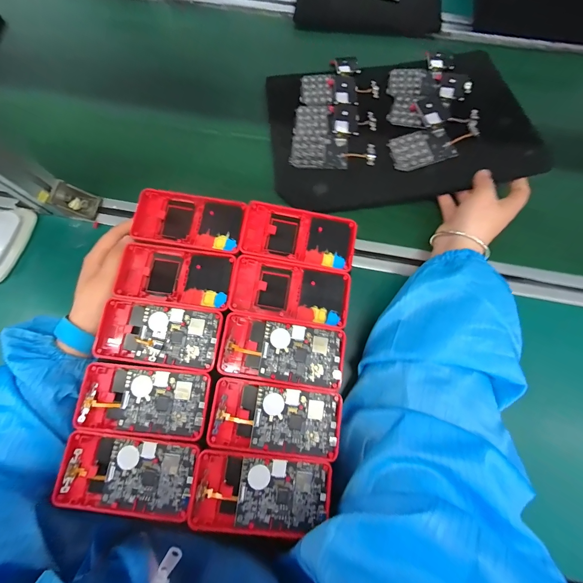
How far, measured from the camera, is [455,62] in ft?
1.443

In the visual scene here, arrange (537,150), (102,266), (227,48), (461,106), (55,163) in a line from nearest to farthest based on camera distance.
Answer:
(102,266) → (537,150) → (461,106) → (55,163) → (227,48)

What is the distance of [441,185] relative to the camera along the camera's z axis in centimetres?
39.0

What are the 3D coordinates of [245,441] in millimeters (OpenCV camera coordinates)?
(-43, 141, 270)

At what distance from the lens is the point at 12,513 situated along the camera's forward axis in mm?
227

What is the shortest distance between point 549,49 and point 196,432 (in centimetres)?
77.8

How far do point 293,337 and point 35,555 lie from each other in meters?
0.272

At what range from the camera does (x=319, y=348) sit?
0.954 ft

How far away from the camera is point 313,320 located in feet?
0.978

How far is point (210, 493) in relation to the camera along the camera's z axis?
256mm

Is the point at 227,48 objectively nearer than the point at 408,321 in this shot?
No

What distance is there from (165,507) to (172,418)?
73 mm

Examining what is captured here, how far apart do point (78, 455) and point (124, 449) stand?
0.144 feet

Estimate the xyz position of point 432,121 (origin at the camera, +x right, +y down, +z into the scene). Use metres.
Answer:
(0.198, -0.239, 0.404)

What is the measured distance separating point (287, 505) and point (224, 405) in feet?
0.342

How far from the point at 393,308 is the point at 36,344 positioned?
1.211 feet

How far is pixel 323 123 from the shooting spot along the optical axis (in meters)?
0.424

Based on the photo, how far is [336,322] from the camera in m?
0.297

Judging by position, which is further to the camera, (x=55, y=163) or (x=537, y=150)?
(x=55, y=163)

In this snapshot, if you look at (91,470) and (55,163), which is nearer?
(91,470)

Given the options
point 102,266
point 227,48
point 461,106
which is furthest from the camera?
point 227,48

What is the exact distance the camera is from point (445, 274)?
292 millimetres

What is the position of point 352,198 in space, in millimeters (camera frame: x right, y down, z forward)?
(85, -131, 402)
